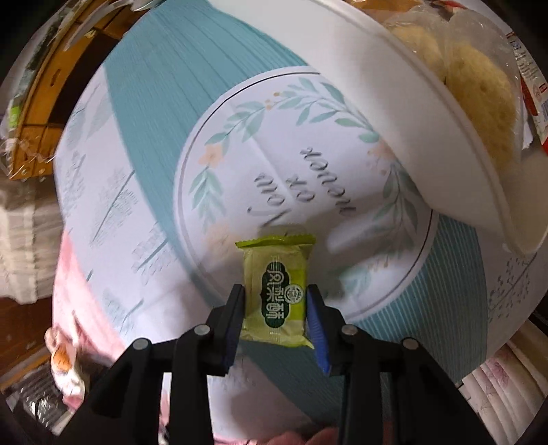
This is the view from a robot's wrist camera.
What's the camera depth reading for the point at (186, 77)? 14.0 centimeters
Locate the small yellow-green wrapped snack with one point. (276, 291)
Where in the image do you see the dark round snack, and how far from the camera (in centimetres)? No dark round snack in view, so I can't say.
